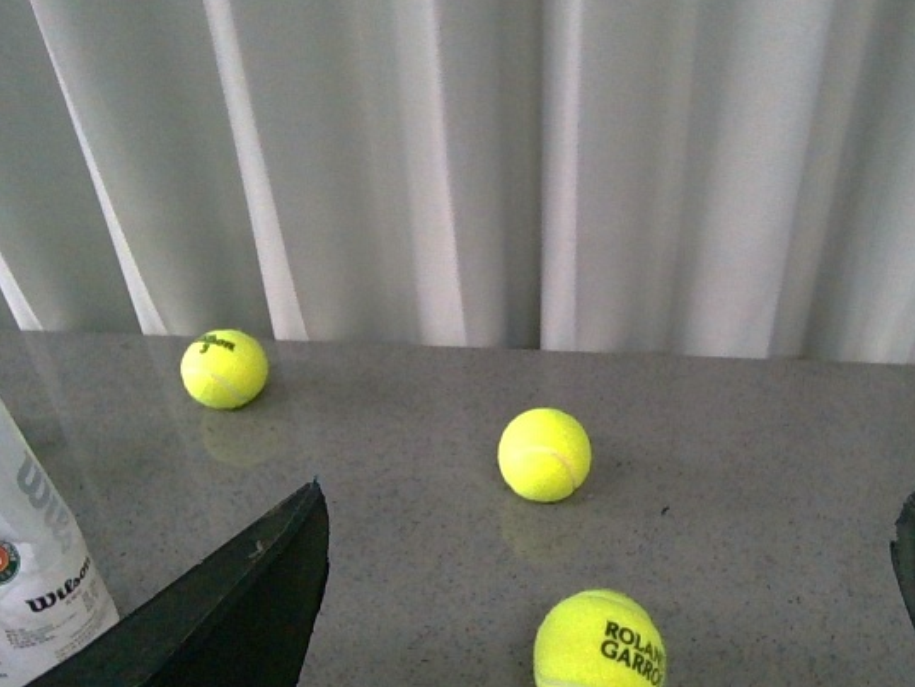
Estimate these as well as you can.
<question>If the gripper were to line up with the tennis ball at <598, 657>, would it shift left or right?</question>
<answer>With respect to the fingers, the tennis ball at <598, 657> is located on the right.</answer>
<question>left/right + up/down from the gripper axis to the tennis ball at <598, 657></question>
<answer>To line the gripper up with the tennis ball at <598, 657> in its own frame, it should move 1.8 centimetres to the right and 22.2 centimetres down.</answer>
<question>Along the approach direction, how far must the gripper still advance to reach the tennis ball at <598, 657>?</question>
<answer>The fingertips would come level with the tennis ball at <598, 657> after a forward move of 13.5 centimetres.</answer>
